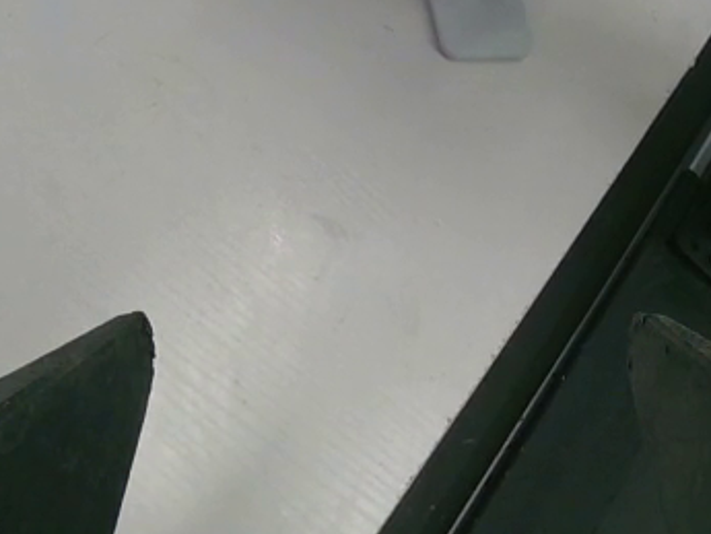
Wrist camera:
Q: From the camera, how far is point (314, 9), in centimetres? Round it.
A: 46
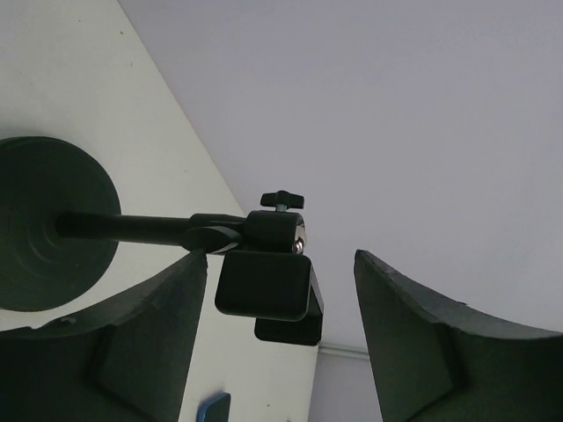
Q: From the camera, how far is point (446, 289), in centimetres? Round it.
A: 61
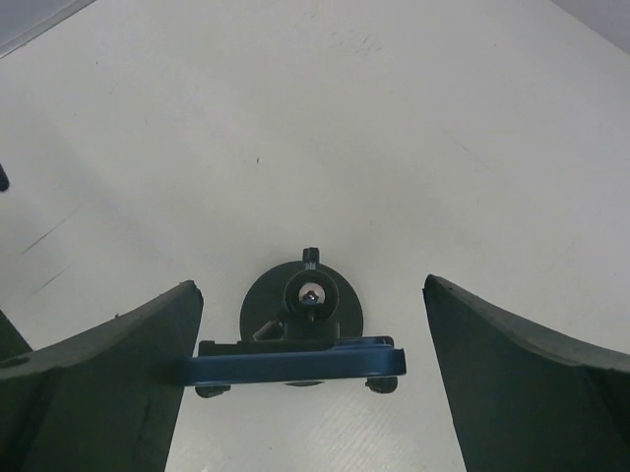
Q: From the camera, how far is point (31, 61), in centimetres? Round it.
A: 42
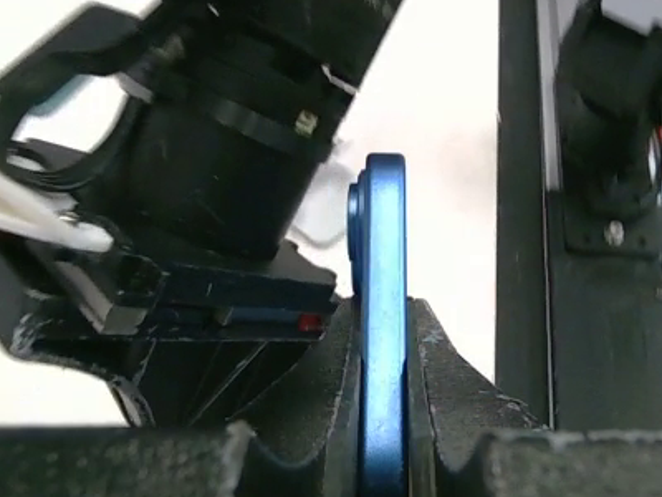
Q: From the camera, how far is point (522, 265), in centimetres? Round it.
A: 47
